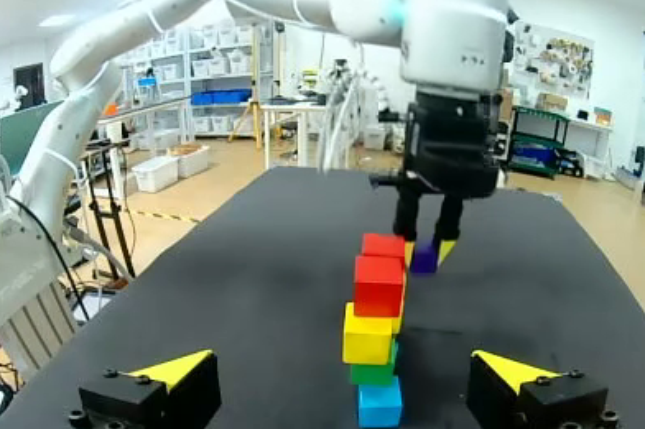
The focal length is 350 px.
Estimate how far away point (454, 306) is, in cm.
37.3
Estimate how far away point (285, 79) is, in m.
4.247
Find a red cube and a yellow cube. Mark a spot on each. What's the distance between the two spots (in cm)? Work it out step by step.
Red cube: pixel (375, 275), depth ≈ 21.6 cm
Yellow cube: pixel (366, 336), depth ≈ 21.1 cm
Difference across the image ≈ 3.8 cm
Depth difference = 21.6 - 21.1 = 0.5 cm
Straight-line distance = √(difference across the image² + depth difference²) = √(3.8² + 0.5²) = 3.8 cm
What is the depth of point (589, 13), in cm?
333.5
